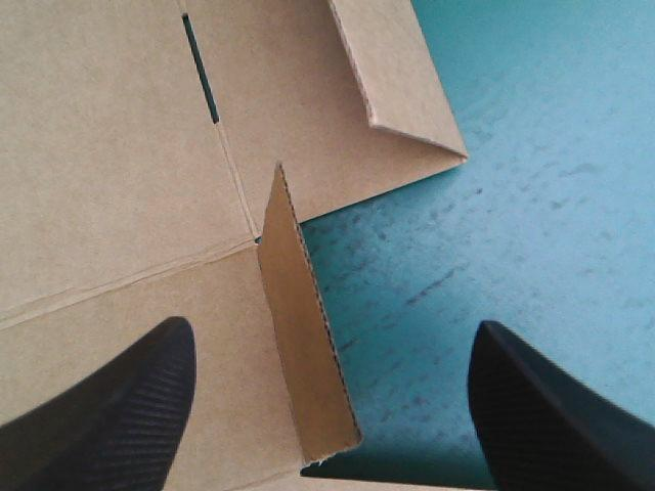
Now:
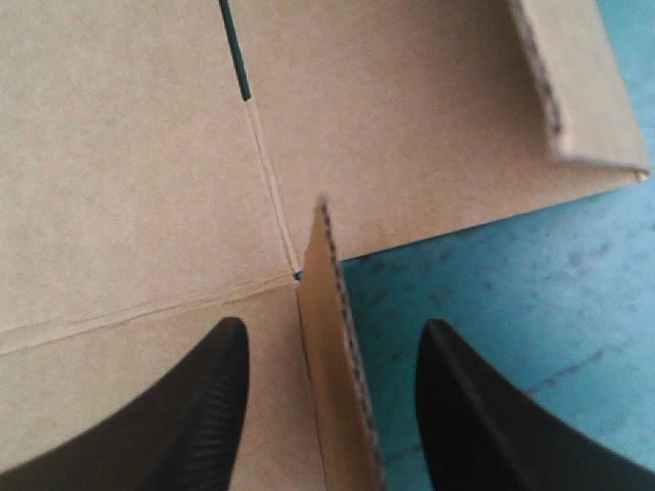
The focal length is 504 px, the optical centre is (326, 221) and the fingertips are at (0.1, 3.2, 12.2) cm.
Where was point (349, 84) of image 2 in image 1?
[287, 110]
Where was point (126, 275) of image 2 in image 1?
[128, 251]
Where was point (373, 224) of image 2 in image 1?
[307, 201]
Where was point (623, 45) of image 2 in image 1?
[454, 76]
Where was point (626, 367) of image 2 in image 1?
[468, 279]
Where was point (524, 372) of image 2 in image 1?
[408, 289]
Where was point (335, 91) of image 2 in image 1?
[278, 115]
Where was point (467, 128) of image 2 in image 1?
[363, 135]
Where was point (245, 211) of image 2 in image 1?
[217, 198]
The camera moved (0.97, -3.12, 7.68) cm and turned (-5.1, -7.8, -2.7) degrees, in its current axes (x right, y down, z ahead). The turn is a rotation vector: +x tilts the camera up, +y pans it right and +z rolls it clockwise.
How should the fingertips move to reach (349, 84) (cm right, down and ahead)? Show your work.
In image 1: (287, 110)
Lens distortion: small
With the camera's turn undone = (287, 110) rotated by (5.1, 7.8, 2.7) degrees = (362, 62)
Disparity in y = 62 - 84 = -22 px
Pixels from centre = 62 - 221 = -159 px
Depth = (focal length * move down - pixels from centre * move ahead) / disparity = (504 * (-3.12) - (-159) * 7.68) / (-22) = (-1572.48 - (-1221.12)) / (-22) = -351.36 / (-22) = 16.0 cm
Right of the camera = (x - centre x) * depth / focal length = (349 - 326) * 16.0 / 504 = 0.7 cm
Down from the camera = (y - centre y) * depth / focal length = (84 - 221) * 16.0 / 504 = -4.3 cm
Offset = (right, down, depth) - fingertips = (0.7, -4.3, 16.0) - (0.1, 3.2, 12.2) = (0.6, -7.5, 3.8) cm
Would closing now pinch that exact spot? no
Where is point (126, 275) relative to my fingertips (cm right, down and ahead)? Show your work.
In image 1: (128, 251)
Lens distortion: small
With the camera's turn undone = (128, 251) rotated by (5.1, 7.8, 2.7) degrees = (204, 198)
Disparity in x = 204 - 126 = 78 px
Pixels from centre = 204 - 326 = -122 px
Depth = (focal length * move right - pixels from centre * move ahead) / disparity = (504 * 0.97 - (-122) * 7.68) / 78 = (488.88 - (-936.96)) / 78 = 1425.84 / 78 = 18.3 cm
Right of the camera = (x - centre x) * depth / focal length = (126 - 326) * 18.3 / 504 = -7.3 cm
Down from the camera = (y - centre y) * depth / focal length = (275 - 221) * 18.3 / 504 = 2.0 cm
Offset = (right, down, depth) - fingertips = (-7.3, 2.0, 18.3) - (0.1, 3.2, 12.2) = (-7.4, -1.2, 6.1) cm
Would closing now pinch that exact spot? no
